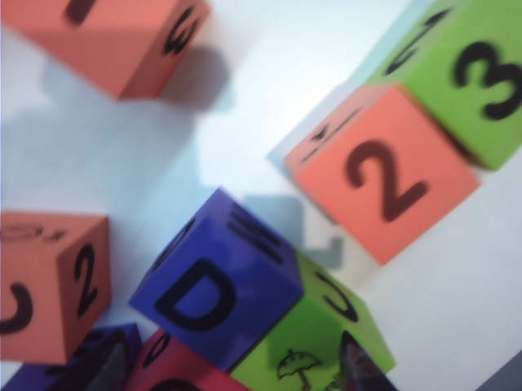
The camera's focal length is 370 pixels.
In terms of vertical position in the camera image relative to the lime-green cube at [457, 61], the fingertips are further down.
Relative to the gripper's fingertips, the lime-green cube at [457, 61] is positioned 73 mm right, 58 mm up and 69 mm forward.
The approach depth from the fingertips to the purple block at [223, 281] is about 46 mm.
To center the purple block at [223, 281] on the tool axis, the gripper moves 9 mm left and 21 mm down.
